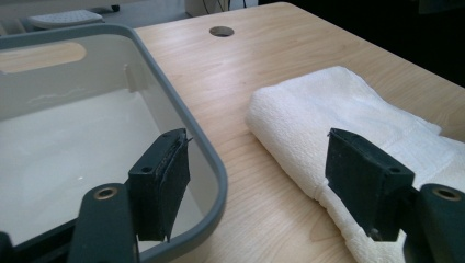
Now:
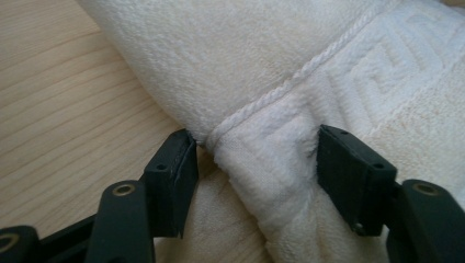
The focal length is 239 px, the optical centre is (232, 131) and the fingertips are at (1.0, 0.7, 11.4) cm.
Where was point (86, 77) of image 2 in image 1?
[244, 158]
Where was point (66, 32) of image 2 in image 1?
[230, 134]
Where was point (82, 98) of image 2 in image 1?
[244, 168]
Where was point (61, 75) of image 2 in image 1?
[232, 156]
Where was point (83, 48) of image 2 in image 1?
[240, 143]
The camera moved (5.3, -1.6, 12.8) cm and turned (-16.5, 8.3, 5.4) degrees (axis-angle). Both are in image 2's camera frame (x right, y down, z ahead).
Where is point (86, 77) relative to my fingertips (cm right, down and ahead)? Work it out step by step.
Match in image 1: (244, 158)
Lens distortion: small
With the camera's turn undone = (244, 158) rotated by (16.5, -8.3, -5.4) degrees = (208, 89)
Disparity in x = 208 - 86 = 122 px
Pixels from centre = 208 - 232 = -24 px
Depth = (focal length * move right - pixels from centre * move ahead) / disparity = (239 * 5.3 - (-24) * 12.8) / 122 = (1266.7 - (-307.2)) / 122 = 1573.9 / 122 = 12.9 cm
Right of the camera: about -8.0 cm
Down from the camera: about -3.0 cm
From the fingertips = (right, down, depth) - fingertips = (-8.0, -3.0, 12.9) - (1.0, 0.7, 11.4) = (-9.0, -3.7, 1.5) cm
Between the fingers? no
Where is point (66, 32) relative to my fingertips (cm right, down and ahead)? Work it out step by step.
Match in image 1: (230, 134)
Lens distortion: small
With the camera's turn undone = (230, 134) rotated by (16.5, -8.3, -5.4) degrees = (191, 65)
Disparity in x = 191 - 66 = 125 px
Pixels from centre = 191 - 232 = -41 px
Depth = (focal length * move right - pixels from centre * move ahead) / disparity = (239 * 5.3 - (-41) * 12.8) / 125 = (1266.7 - (-524.8)) / 125 = 1791.5 / 125 = 14.3 cm
Right of the camera: about -10.1 cm
Down from the camera: about -6.1 cm
From the fingertips = (right, down, depth) - fingertips = (-10.1, -6.1, 14.3) - (1.0, 0.7, 11.4) = (-11.1, -6.8, 2.9) cm
Between the fingers? no
